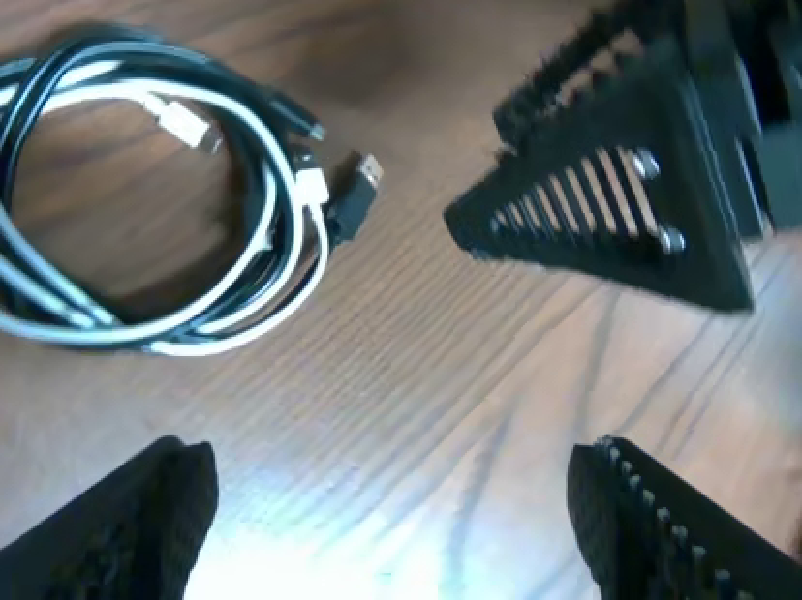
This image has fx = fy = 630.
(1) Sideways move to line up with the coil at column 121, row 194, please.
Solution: 103 millimeters left
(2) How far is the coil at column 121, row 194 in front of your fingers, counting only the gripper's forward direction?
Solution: 151 millimeters
